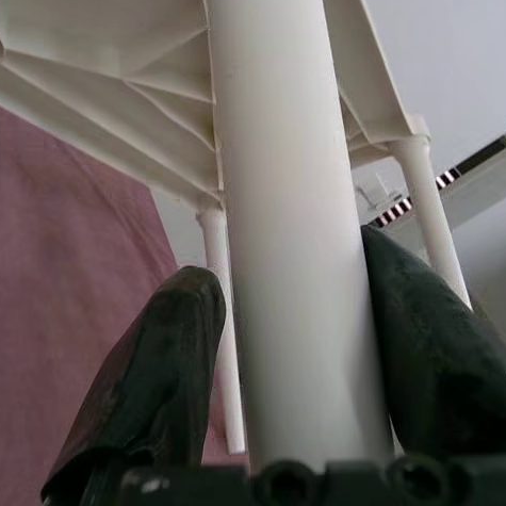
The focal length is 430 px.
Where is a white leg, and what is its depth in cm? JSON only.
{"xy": [315, 410], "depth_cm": 7.3}
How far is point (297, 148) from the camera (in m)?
0.089
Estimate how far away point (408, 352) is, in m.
0.067
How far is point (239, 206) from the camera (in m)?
0.091
